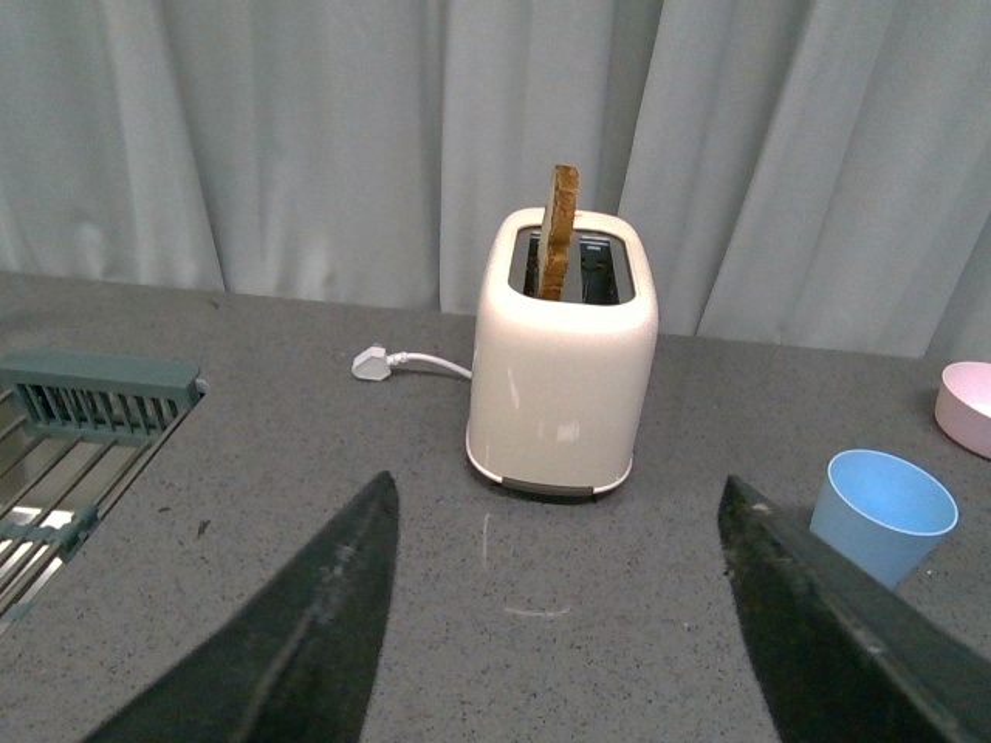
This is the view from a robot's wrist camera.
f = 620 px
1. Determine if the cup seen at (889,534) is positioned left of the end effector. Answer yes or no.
no
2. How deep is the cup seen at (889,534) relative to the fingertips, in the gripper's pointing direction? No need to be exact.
0.19 m
